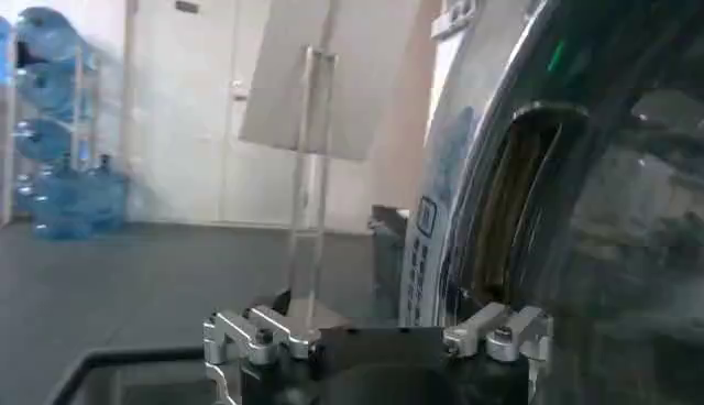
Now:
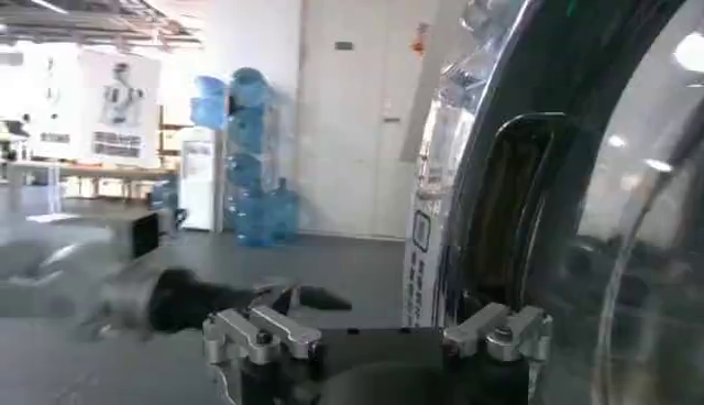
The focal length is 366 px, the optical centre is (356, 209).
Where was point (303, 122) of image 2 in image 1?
[132, 89]
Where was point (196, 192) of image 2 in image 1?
out of view
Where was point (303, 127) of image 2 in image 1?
[133, 95]
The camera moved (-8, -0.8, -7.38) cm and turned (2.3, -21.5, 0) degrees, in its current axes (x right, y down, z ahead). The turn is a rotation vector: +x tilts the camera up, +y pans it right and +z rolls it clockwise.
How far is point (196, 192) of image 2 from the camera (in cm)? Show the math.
In image 1: out of view, so can't triangulate
Estimated depth ≈ 264.9 cm
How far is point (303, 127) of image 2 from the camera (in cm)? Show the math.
In image 1: (133, 95)
Lens distortion: small
Corrected for the turn = (133, 95) rotated by (-2.3, 21.5, 0) degrees = (294, 125)
Disparity in x = 294 − 303 = -9 px, too small to triangulate
Estimated depth ≈ 304.8 cm
